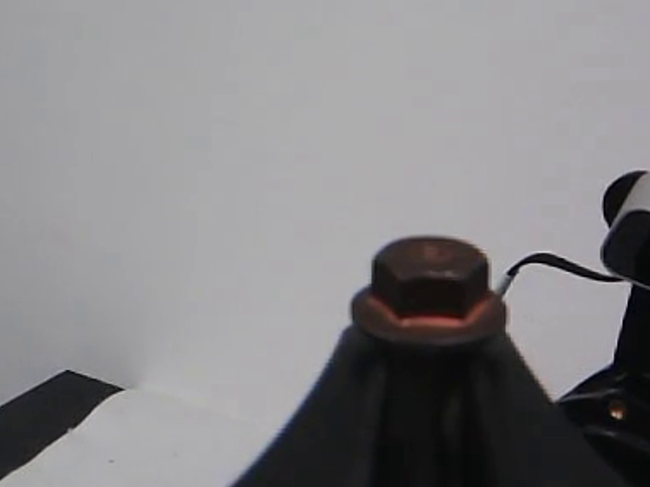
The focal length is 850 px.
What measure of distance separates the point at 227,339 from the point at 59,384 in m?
0.190

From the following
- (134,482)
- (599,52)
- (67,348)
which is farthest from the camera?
(67,348)

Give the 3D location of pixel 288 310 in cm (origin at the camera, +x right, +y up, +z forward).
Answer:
(-3.1, -5.8, 75.4)

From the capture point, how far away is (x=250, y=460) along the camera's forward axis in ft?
2.579

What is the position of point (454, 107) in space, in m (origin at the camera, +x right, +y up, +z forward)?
(0.098, 0.102, 0.630)

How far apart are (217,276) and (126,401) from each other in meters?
0.166

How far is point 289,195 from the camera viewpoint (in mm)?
714

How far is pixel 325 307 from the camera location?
2.419 ft

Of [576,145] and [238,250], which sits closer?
[576,145]

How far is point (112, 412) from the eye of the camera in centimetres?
82.8

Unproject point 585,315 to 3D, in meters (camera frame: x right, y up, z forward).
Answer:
(0.199, -0.056, 0.644)

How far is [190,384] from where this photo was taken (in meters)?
0.826

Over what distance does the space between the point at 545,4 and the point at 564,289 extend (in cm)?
21.7

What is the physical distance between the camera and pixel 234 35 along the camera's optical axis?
68.2 cm

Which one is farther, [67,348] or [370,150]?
[67,348]

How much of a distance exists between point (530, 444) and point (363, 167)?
1.961 ft

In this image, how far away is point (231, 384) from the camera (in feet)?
2.645

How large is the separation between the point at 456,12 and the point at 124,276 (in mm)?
400

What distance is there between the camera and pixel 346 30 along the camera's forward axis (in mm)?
644

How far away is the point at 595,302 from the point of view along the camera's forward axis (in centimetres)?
63.7

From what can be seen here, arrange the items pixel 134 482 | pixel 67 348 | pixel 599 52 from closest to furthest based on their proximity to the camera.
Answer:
pixel 599 52
pixel 134 482
pixel 67 348

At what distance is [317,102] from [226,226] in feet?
0.477

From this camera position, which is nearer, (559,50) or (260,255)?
(559,50)
